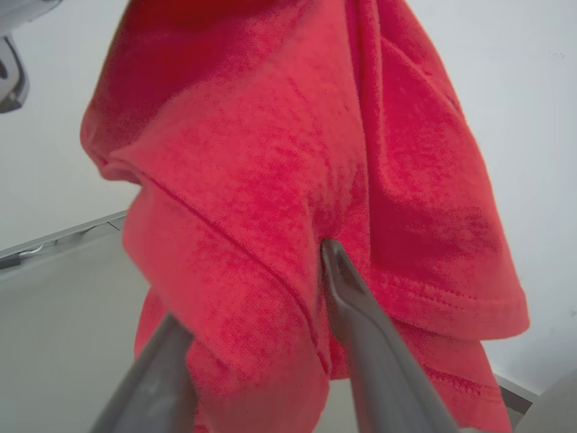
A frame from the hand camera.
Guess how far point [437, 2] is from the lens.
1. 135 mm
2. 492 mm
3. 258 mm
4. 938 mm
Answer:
2
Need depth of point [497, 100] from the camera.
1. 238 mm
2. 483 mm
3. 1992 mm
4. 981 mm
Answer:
2
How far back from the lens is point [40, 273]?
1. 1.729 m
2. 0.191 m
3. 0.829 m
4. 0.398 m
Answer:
3
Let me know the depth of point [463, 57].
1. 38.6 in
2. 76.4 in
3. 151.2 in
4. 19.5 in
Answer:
4
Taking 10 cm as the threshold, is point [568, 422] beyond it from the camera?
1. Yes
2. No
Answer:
1
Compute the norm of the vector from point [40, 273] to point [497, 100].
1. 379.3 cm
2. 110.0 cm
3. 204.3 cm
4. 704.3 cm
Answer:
2
